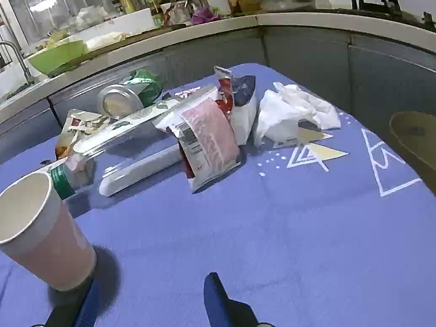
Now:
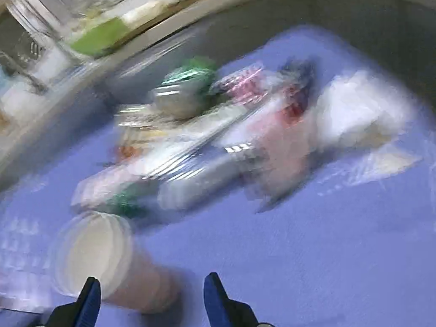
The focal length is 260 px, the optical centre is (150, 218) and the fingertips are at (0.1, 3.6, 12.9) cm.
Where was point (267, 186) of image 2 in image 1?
[196, 170]
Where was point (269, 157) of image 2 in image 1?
[199, 139]
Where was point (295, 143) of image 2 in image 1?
[227, 131]
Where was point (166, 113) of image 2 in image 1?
[110, 112]
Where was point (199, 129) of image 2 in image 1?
[138, 116]
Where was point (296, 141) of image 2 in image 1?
[228, 129]
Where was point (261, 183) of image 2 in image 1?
[191, 168]
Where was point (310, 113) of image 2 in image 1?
[244, 109]
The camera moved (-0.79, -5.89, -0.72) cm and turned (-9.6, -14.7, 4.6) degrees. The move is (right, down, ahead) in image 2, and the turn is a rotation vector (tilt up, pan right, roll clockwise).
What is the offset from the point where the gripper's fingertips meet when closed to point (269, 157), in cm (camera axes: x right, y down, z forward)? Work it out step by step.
Match in image 1: (199, 139)
Lens distortion: large, but it mostly cancels out here
With the camera's turn undone = (199, 139) rotated by (9.6, 14.7, -4.6) degrees = (270, 71)
Shift in y = 71 - 157 = -86 px
Pixels from centre = 71 - 218 = -147 px
Depth = (focal length * move down - pixels from centre * move ahead) / shift = (260 * (-5.89) - (-147) * (-0.72)) / (-86) = (-1531.4 - 105.84) / (-86) = -1637.24 / (-86) = 19.0 cm
Right of the camera: about 9.5 cm
Down from the camera: about -4.9 cm
Offset = (right, down, depth) - fingertips = (9.5, -4.9, 19.0) - (0.1, 3.6, 12.9) = (9.4, -8.5, 6.1) cm
If I closed now, would that point be between the fingertips? no
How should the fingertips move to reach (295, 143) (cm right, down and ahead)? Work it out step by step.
Match in image 1: (227, 131)
Lens distortion: large, but it mostly cancels out here
With the camera's turn undone = (227, 131) rotated by (9.6, 14.7, -4.6) degrees = (307, 54)
Shift in y = 54 - 143 = -89 px
Pixels from centre = 54 - 218 = -164 px
Depth = (focal length * move down - pixels from centre * move ahead) / shift = (260 * (-5.89) - (-164) * (-0.72)) / (-89) = (-1531.4 - 118.08) / (-89) = -1649.48 / (-89) = 18.5 cm
Right of the camera: about 12.0 cm
Down from the camera: about -6.2 cm
Offset = (right, down, depth) - fingertips = (12.0, -6.2, 18.5) - (0.1, 3.6, 12.9) = (11.9, -9.8, 5.6) cm
If I closed now, would that point be between the fingertips? no
